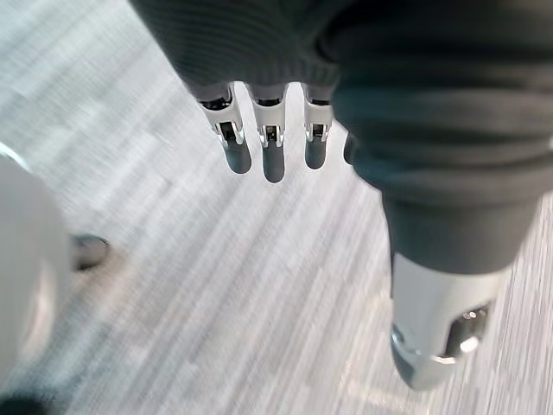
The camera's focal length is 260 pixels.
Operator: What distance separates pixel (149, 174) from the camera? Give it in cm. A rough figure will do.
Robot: That's 53 centimetres.
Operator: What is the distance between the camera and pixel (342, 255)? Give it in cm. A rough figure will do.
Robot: Depth: 74 centimetres.
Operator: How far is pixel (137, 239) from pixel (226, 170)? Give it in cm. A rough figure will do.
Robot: Close to 23 centimetres.
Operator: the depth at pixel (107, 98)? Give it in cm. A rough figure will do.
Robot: Roughly 51 centimetres from the viewpoint.
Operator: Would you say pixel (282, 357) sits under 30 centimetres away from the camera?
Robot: no
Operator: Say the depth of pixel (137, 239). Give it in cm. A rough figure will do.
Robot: About 50 centimetres.
